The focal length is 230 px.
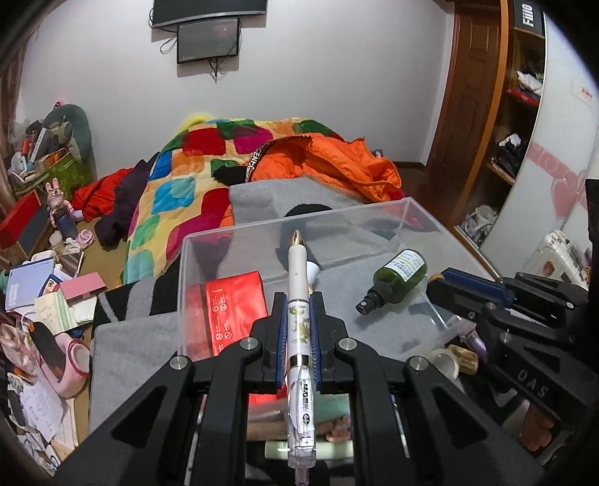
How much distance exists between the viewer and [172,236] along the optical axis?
43.9 cm

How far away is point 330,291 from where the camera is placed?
243 millimetres

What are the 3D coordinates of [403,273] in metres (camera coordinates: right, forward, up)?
(0.102, 0.207, -0.032)

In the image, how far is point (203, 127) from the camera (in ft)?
2.33

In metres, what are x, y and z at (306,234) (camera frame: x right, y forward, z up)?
(0.007, 0.235, 0.007)

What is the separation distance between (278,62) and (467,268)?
1.67 metres

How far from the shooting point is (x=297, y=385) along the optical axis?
0.255 ft

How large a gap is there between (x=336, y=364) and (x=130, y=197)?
875 millimetres

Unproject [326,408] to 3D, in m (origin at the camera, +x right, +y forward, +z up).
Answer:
(0.019, 0.131, -0.119)

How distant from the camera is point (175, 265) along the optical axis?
375 millimetres

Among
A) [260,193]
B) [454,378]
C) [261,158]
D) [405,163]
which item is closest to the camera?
[454,378]

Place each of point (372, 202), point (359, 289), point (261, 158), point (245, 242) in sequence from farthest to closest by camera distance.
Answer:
point (261, 158), point (372, 202), point (359, 289), point (245, 242)

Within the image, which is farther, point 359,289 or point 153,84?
point 153,84

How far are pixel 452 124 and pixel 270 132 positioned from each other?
1.93 m

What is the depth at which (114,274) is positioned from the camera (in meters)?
0.54

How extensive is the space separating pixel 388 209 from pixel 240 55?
5.105 ft

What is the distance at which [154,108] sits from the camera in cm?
115.1

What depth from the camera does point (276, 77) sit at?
1308mm

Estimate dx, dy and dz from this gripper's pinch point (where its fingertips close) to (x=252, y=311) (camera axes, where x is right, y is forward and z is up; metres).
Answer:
(-0.041, 0.065, -0.027)

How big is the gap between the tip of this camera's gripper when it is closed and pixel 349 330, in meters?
0.10

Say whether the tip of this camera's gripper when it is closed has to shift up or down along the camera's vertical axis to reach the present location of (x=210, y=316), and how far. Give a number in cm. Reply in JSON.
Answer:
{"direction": "down", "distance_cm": 3.3}

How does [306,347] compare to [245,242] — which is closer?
[306,347]

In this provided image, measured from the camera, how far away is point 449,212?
5.429ft

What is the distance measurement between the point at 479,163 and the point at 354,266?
131.0cm

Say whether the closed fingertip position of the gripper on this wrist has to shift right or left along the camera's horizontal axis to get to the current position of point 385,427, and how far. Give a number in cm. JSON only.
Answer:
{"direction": "right", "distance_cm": 2.2}

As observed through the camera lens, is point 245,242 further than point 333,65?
No

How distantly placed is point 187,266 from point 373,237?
0.21 meters
